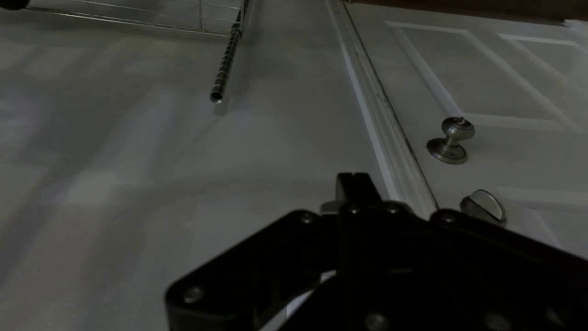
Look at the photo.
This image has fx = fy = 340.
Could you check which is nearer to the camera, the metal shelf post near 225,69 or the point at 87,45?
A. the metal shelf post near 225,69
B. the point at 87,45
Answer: A.
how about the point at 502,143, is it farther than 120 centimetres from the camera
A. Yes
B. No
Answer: B.
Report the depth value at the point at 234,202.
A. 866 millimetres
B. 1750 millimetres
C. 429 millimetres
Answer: C.
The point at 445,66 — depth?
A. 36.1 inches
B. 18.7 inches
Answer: A.
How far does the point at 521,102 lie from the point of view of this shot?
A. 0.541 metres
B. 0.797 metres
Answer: B.
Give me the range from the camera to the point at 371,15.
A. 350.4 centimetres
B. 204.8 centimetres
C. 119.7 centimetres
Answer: C.
